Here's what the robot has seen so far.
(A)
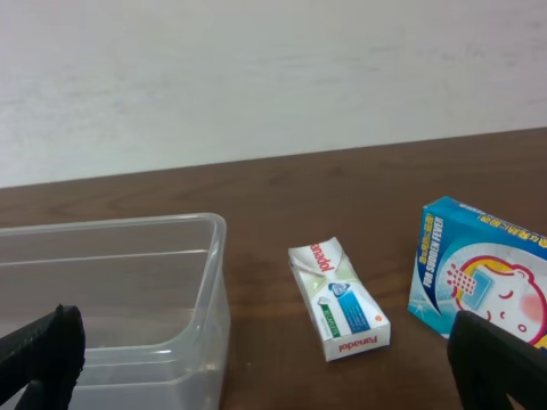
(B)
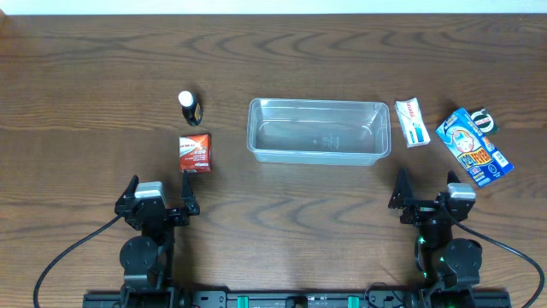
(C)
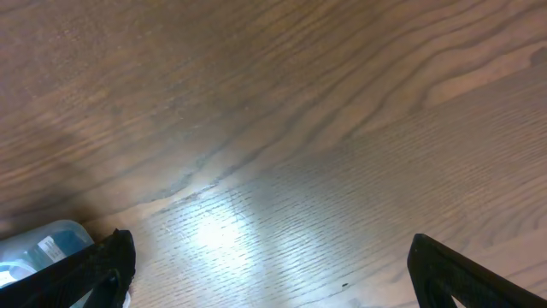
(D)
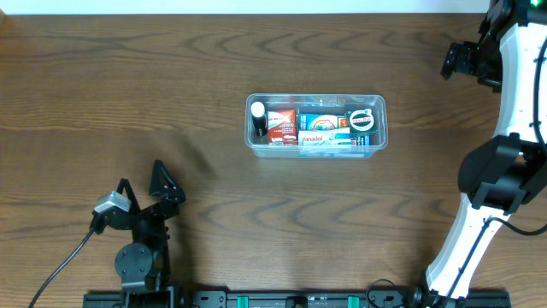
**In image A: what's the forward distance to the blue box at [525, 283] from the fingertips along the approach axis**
The blue box at [525, 283]: 0.108 meters.

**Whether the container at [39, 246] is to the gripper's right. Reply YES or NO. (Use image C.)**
NO

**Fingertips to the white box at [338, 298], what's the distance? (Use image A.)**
The fingertips are 0.206 meters from the white box at [338, 298].

